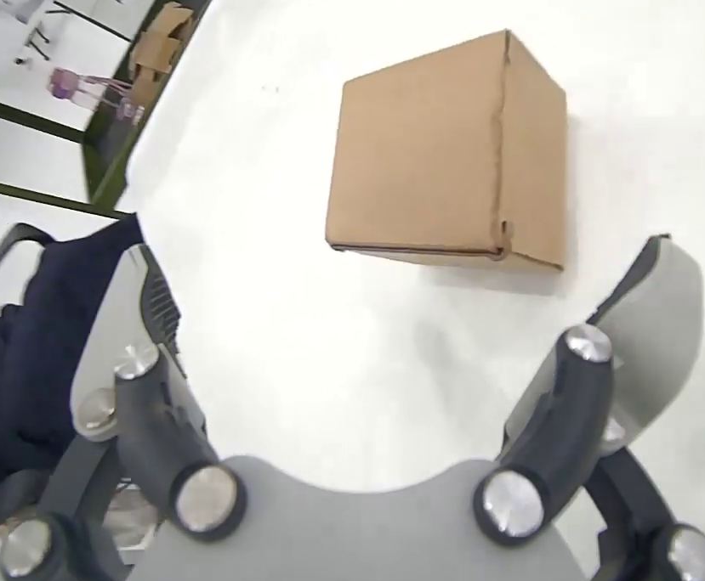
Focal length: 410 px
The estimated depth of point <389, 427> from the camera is 9.9 inches.
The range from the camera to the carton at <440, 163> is 5.6 inches.
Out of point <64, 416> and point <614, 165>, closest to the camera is point <614, 165>.
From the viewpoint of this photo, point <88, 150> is 44.9 inches away.
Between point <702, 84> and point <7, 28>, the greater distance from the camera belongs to point <7, 28>.
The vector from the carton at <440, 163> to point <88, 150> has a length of 52.4 inches.
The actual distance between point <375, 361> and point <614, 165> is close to 6.8 inches.
